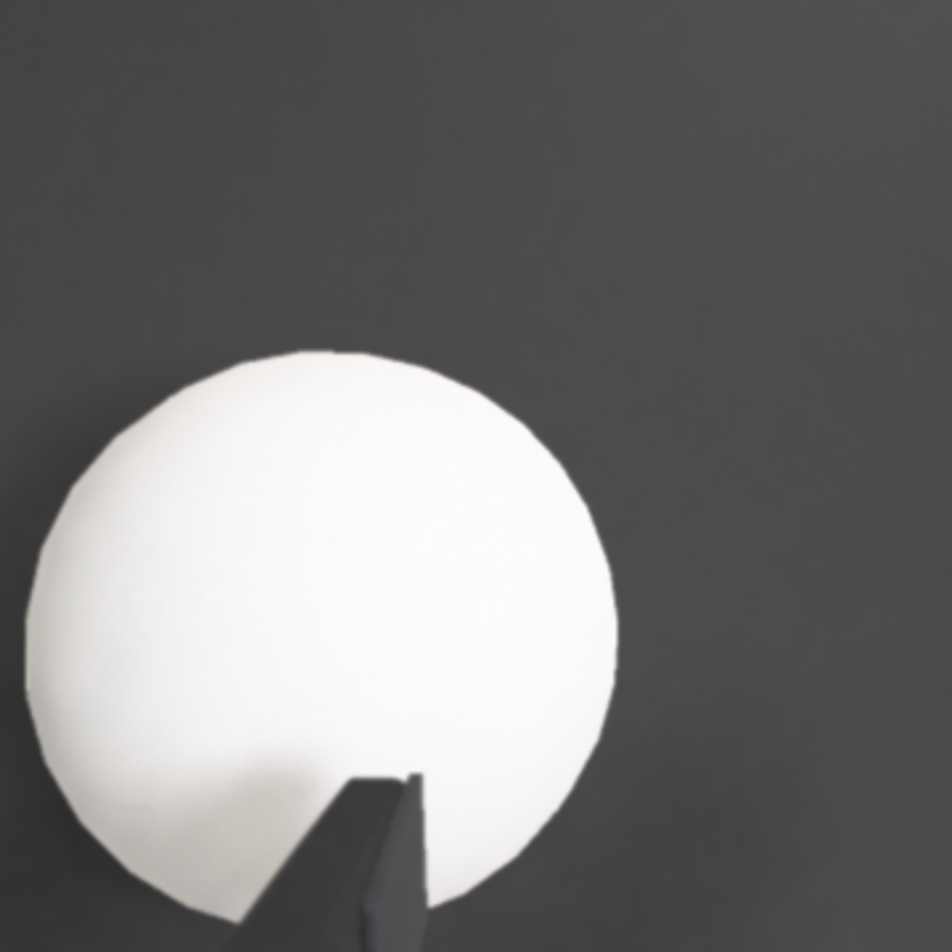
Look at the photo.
In the image from the wrist camera, what shift lines the gripper up on the ball?
55 millimeters left, 13 millimeters up
How far forward, along the gripper's axis, is the ball from the tips of the jaws?
around 18 millimeters
how far in front of the tool tip is the spot at pixel (25, 313), along the approach
around 88 millimeters
sideways move needed to align with the spot at pixel (25, 313)?
111 millimeters left
Left or right: where is the spot at pixel (659, 765) relative to the jaws?
left
how far is the spot at pixel (25, 313) off the gripper line vertically in the hand cam
33 millimeters up
How much reach is still needed along the approach axis to get level with the spot at pixel (659, 765)?
around 89 millimeters
